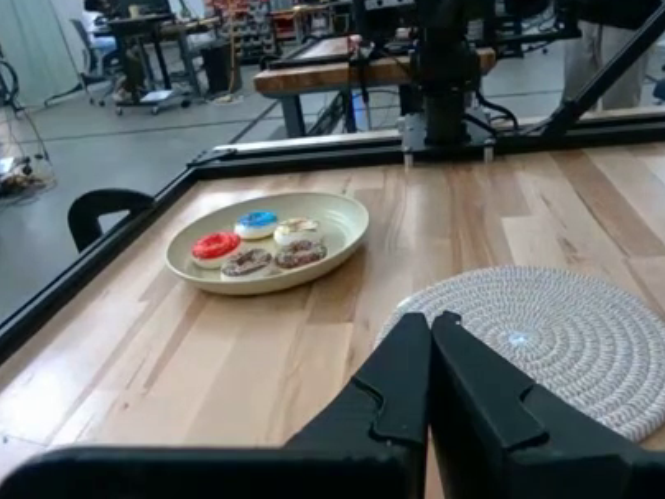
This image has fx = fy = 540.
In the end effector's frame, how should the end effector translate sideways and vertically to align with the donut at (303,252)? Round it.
The in-plane displacement from the gripper axis to the donut at (303,252) amounts to 9 cm left and 12 cm down.
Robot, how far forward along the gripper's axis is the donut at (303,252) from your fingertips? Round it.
The forward distance from the fingertips along the tool axis to the donut at (303,252) is 38 cm.
